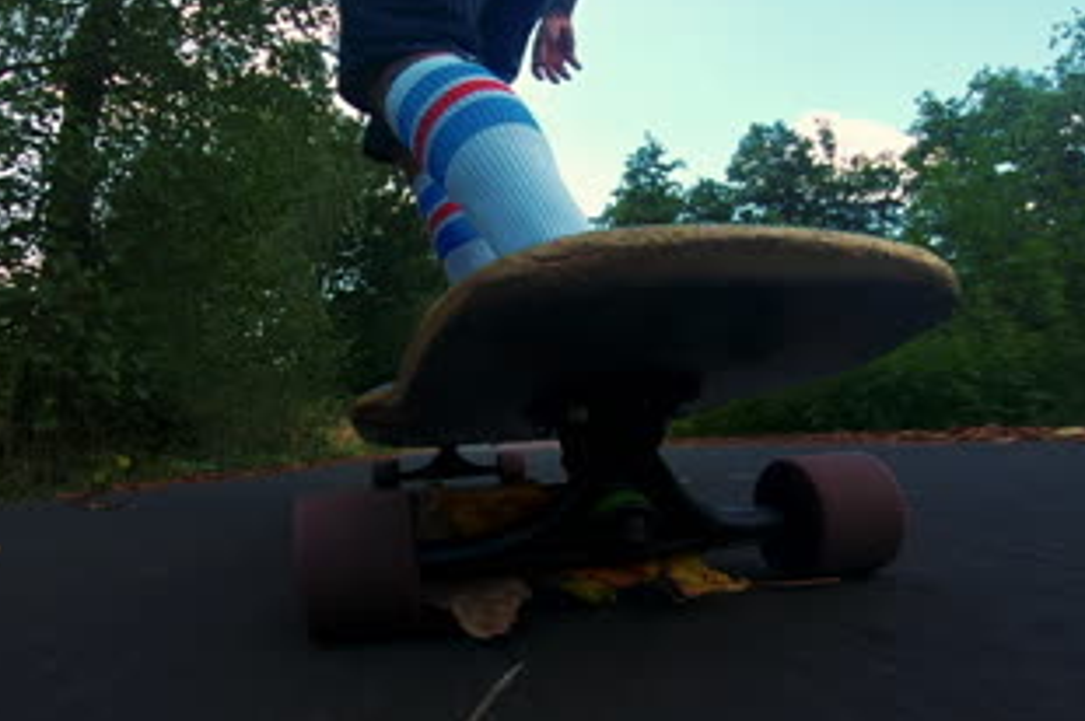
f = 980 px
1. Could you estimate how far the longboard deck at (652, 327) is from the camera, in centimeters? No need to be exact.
38 centimeters
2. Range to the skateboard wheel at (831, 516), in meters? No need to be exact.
0.45 meters
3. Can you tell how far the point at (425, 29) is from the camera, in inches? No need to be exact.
19 inches
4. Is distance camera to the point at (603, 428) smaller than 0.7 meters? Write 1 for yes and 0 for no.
1
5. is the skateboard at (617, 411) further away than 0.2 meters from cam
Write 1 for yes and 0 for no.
1
